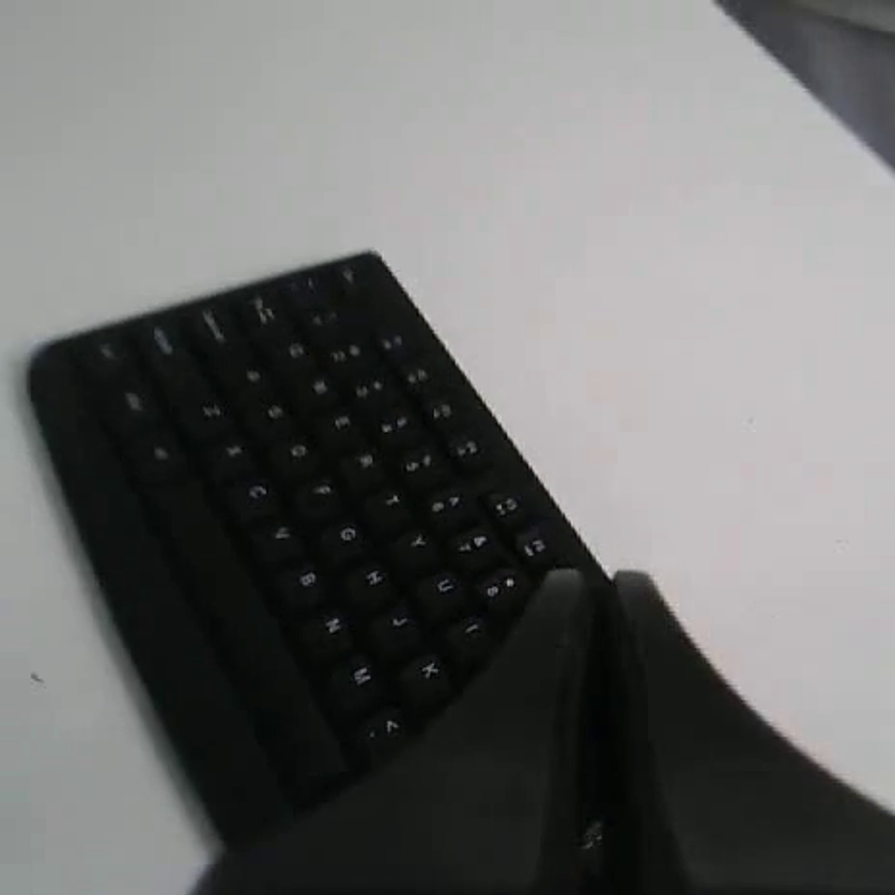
What forward distance along the gripper's axis separates the fingertips from the keyboard located at <278, 502>?
=> 20.5 cm in the pointing direction.
How much lateral travel brings the tool tip in line with the keyboard located at <278, 502>?
=> Roughly 10.7 cm left.
